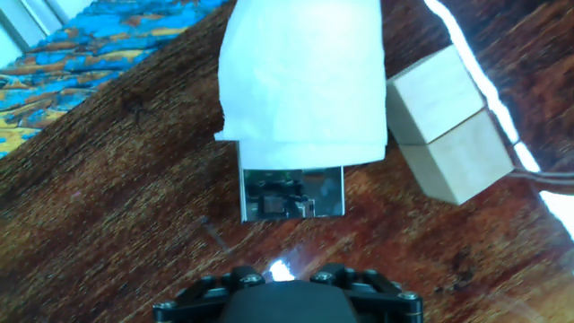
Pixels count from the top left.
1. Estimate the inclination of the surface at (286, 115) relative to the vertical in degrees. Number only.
67
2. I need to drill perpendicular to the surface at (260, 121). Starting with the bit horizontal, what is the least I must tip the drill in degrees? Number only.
42
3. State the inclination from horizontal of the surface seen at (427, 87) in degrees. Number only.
1
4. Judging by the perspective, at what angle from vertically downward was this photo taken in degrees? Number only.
9
